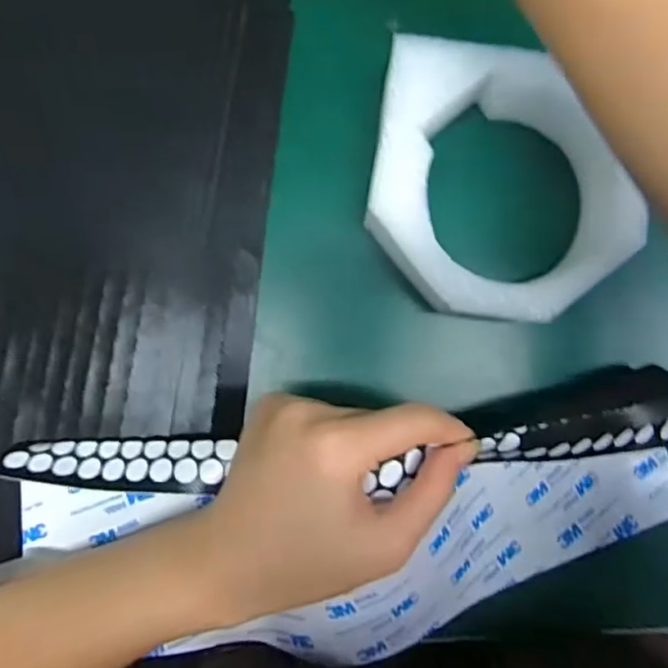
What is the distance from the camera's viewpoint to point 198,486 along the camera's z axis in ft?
0.773

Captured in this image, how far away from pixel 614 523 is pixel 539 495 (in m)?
0.041

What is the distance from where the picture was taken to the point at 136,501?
0.839ft

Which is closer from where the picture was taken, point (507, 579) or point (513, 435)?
point (513, 435)

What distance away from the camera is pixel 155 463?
24.1 centimetres

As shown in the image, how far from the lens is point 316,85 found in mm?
279

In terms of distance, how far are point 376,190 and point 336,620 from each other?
0.183m

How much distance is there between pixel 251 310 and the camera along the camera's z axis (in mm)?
271

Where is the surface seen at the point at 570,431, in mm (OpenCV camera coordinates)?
(97, 40, 230)

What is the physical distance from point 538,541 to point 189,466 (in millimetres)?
165

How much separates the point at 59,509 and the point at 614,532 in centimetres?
25.9

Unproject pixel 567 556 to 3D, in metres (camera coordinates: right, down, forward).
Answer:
(0.111, 0.105, 0.267)

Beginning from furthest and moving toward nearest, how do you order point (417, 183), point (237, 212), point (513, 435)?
point (237, 212)
point (417, 183)
point (513, 435)

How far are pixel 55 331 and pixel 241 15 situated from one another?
0.190 meters

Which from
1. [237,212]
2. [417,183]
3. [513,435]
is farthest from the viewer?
[237,212]

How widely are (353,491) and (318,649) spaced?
107 mm

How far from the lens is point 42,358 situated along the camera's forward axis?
29.5 centimetres

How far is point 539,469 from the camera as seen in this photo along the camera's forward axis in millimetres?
260

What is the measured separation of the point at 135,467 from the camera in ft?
0.792

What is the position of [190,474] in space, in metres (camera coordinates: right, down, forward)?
(-0.061, 0.059, 0.238)

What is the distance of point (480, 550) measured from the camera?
0.836 ft

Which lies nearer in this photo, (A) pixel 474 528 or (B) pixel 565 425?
(B) pixel 565 425
